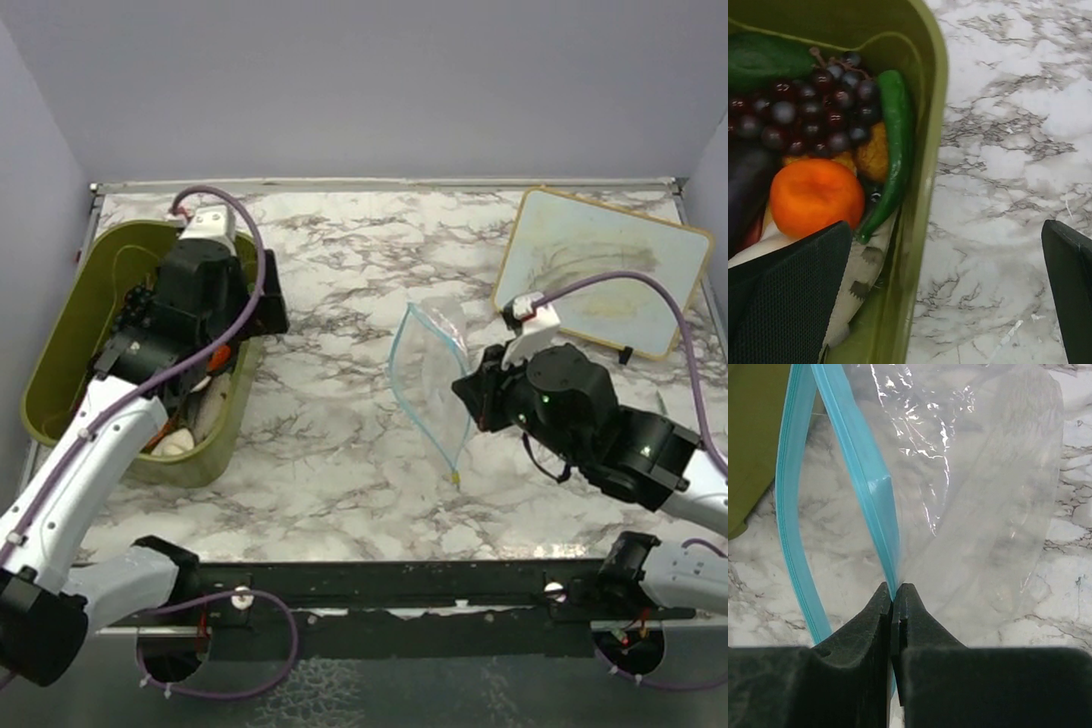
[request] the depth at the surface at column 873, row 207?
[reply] 31.0cm
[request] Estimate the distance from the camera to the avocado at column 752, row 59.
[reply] 30.6cm
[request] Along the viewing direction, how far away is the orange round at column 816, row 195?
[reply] 26.2cm
